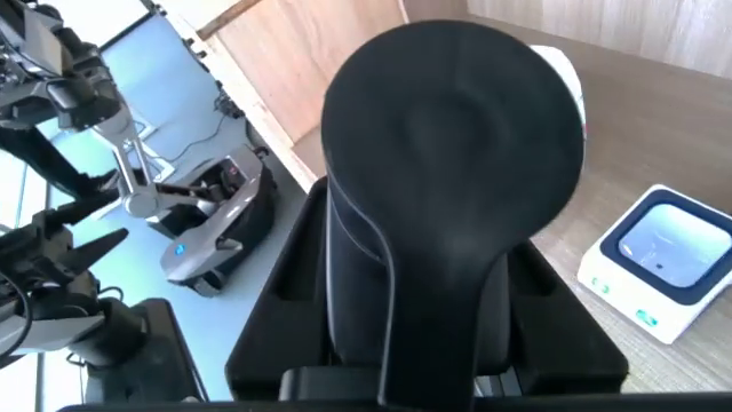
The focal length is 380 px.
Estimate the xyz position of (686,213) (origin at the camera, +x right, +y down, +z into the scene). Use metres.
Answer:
(0.299, 0.009, 0.342)

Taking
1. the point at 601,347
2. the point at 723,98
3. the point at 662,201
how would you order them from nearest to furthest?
the point at 601,347 < the point at 662,201 < the point at 723,98

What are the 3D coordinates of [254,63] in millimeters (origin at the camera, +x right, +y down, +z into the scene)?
(-194, -245, 647)

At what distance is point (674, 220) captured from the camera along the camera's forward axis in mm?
344

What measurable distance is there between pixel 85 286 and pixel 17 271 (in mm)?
81

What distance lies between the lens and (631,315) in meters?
0.352

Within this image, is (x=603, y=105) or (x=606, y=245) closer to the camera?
(x=606, y=245)

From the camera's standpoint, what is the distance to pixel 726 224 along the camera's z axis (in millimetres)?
322

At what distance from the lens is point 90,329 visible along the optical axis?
0.509 meters

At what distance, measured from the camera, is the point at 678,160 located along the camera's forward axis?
1.506ft

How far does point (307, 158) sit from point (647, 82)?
57.4 cm

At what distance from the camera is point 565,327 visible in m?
0.076

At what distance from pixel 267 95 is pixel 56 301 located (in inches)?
17.54

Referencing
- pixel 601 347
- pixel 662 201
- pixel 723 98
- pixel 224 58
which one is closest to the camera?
pixel 601 347

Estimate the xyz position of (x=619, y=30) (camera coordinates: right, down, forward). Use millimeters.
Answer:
(382, -260, 554)

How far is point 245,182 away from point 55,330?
97.2 centimetres

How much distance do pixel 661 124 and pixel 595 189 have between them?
140mm

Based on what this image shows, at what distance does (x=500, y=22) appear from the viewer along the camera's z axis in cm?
75.6

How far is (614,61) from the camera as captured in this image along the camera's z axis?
0.584 meters

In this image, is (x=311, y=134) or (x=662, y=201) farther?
(x=311, y=134)

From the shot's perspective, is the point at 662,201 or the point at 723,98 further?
the point at 723,98

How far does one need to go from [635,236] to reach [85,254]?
0.657 meters

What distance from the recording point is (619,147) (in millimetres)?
503
